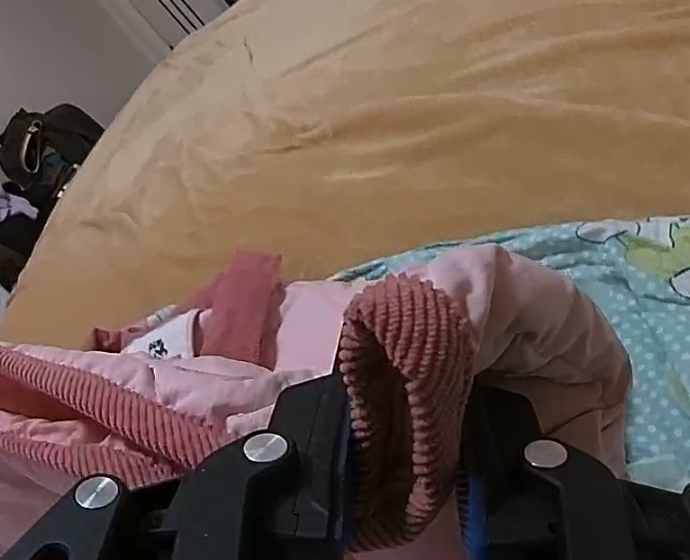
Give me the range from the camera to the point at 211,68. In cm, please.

Approximately 104.0 cm.

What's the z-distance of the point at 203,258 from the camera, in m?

Approximately 0.492 m.

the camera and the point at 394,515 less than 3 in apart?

Nope.

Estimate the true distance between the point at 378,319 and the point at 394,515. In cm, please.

Approximately 3.6 cm.

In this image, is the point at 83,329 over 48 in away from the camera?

Nope.

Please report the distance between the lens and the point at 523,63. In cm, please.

Approximately 38.0 cm.

